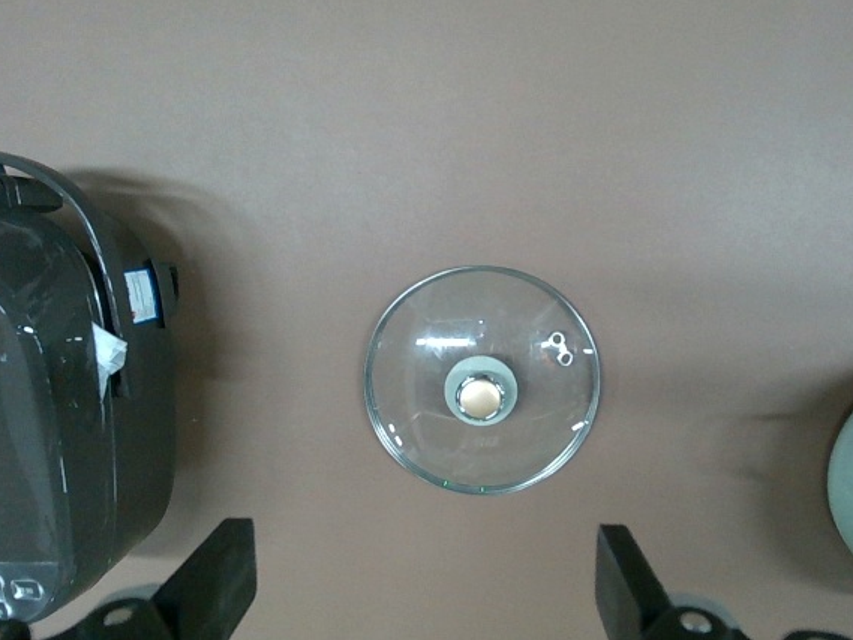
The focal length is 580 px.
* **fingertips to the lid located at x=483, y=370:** 386 millimeters.
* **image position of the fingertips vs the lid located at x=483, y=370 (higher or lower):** Lower.
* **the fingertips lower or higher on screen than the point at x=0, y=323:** Lower.
